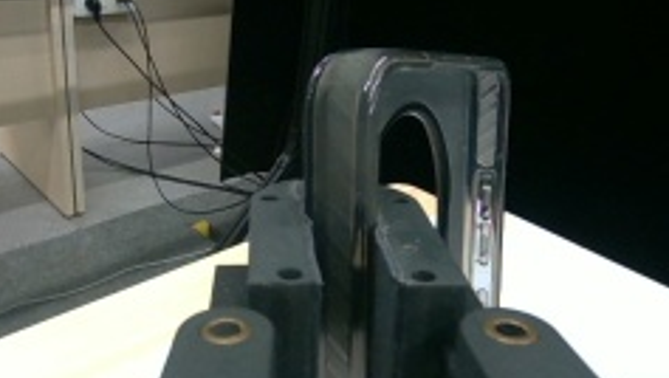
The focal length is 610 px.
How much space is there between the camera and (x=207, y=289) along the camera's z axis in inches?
21.09

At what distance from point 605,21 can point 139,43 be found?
3.845 ft

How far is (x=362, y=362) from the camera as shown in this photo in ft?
0.310

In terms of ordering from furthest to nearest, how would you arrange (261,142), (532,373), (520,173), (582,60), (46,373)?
(261,142) > (520,173) > (582,60) > (46,373) > (532,373)

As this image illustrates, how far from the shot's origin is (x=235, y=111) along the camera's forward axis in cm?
162.7

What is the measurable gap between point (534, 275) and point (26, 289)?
4.376 feet

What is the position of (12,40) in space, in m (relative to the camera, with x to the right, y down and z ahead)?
(-0.809, -0.373, 1.468)

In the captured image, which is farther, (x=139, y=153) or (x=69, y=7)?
(x=139, y=153)

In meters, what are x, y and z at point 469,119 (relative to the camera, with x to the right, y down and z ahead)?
(0.024, -0.012, 0.113)

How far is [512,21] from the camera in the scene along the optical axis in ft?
3.996

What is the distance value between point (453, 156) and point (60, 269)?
165.7 centimetres

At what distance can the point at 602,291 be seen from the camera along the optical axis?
0.575 meters

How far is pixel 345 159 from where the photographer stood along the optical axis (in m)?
0.094

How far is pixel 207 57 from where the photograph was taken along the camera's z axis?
1882 mm

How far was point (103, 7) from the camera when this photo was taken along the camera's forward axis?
5.102 feet

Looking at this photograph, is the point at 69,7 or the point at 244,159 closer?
the point at 69,7

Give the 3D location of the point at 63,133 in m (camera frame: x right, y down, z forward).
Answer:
(-0.770, -0.156, 1.674)

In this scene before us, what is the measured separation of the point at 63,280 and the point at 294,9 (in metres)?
0.912

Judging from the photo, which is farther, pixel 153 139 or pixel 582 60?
pixel 153 139

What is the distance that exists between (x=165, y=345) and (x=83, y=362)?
6.2 centimetres

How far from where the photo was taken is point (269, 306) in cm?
8.0

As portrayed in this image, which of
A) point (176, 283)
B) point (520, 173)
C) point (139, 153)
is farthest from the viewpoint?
point (139, 153)

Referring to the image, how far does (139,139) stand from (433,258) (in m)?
2.364
